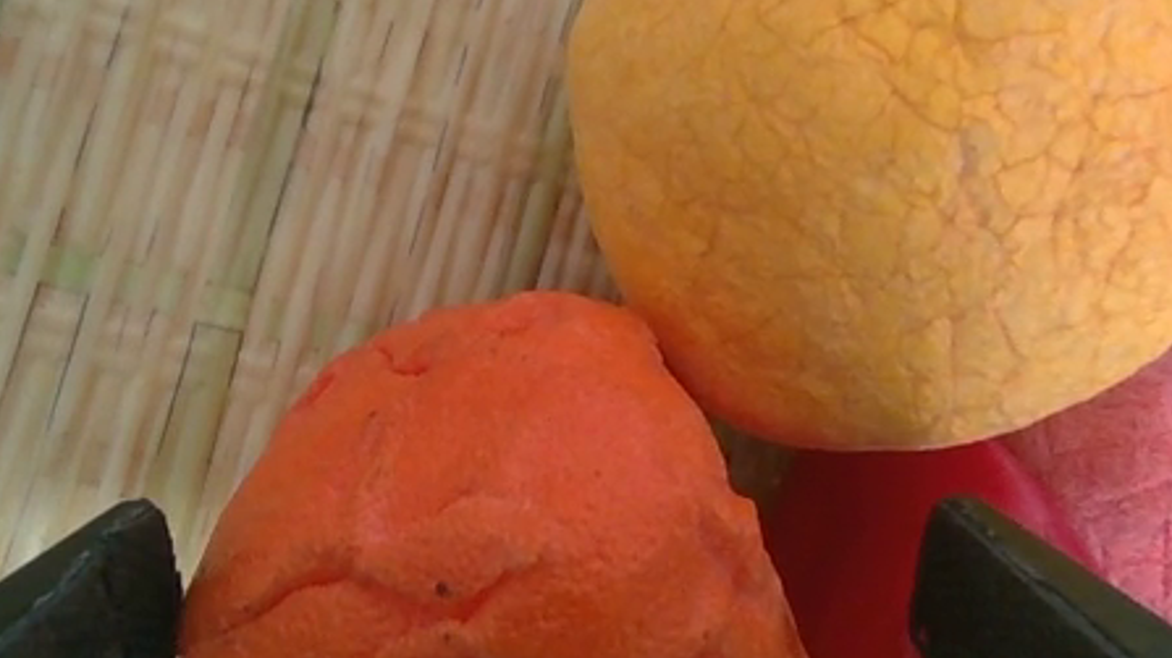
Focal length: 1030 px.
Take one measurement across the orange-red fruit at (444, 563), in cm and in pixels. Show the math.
True size ≈ 4.8 cm
Opposite edges: (203, 563), (772, 563)
Apparent size = 772 − 203 = 569 px
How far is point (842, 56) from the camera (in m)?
0.084
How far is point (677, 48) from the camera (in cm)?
9.2
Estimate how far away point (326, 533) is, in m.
0.079
